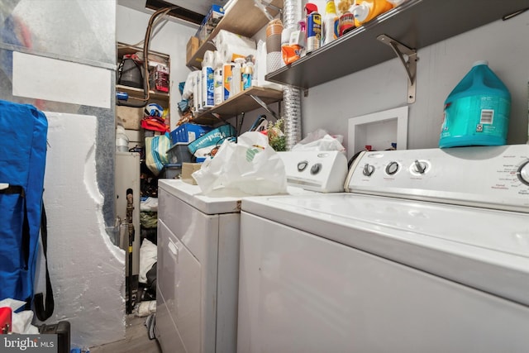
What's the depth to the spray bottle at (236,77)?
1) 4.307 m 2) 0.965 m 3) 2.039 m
3
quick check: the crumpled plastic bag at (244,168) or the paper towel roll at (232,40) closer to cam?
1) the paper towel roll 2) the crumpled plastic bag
2
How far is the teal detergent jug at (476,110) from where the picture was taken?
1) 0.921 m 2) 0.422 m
1
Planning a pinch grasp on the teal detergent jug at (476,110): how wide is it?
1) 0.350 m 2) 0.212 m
2
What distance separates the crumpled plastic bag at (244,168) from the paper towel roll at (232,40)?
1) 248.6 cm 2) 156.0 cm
2
